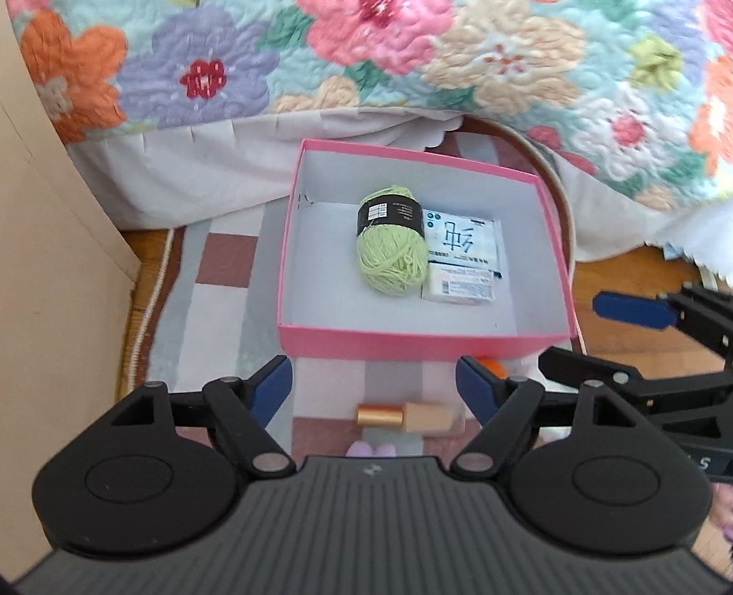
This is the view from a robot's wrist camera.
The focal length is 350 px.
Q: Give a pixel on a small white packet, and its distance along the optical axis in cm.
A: <460, 287>, 39.1cm
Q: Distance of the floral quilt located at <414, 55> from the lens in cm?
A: about 28.1cm
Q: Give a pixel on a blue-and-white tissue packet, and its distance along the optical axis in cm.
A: <463, 241>, 42.1cm
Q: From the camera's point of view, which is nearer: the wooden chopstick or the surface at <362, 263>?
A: can't see any wooden chopstick
